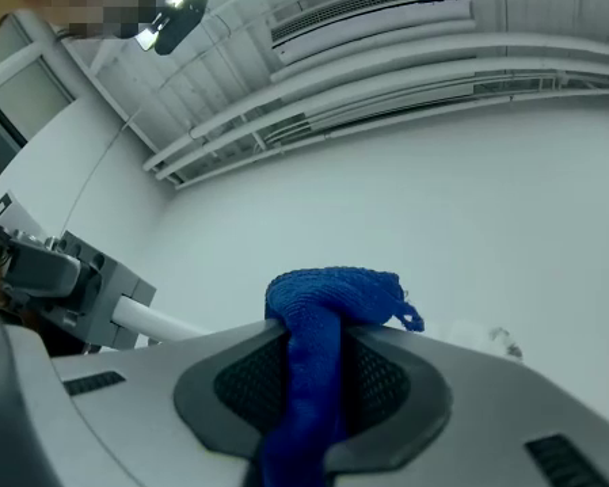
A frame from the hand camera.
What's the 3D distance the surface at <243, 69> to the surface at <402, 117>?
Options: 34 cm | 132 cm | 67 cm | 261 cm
132 cm
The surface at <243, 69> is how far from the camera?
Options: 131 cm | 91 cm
131 cm
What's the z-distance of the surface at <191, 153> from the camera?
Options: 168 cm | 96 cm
168 cm
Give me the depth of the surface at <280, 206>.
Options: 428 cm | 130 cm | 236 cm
130 cm
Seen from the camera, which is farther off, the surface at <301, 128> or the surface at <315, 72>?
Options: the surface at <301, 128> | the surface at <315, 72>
the surface at <301, 128>
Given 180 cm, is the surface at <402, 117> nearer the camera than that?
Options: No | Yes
Yes
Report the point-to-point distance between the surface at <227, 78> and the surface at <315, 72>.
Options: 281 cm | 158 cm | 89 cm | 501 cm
89 cm
